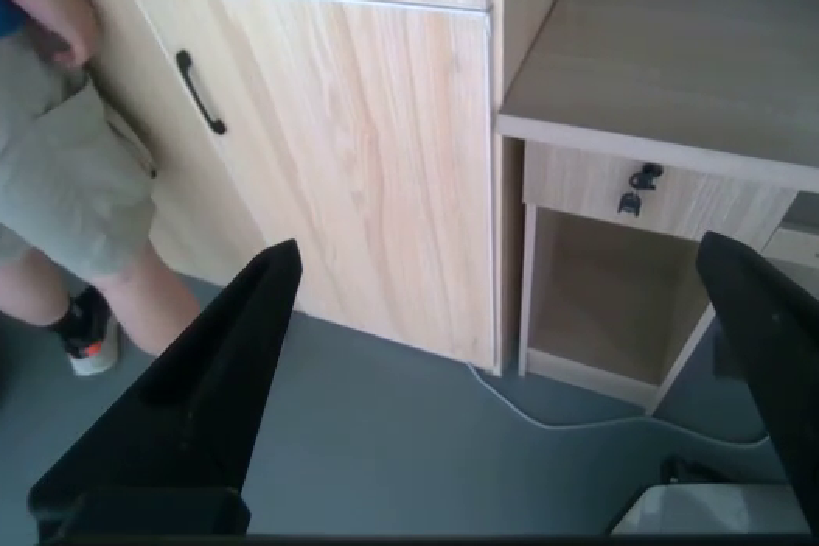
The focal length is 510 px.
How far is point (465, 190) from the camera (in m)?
0.66
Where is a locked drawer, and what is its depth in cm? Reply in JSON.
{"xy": [658, 198], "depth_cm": 58.0}
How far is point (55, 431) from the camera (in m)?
1.13
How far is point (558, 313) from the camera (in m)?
1.06
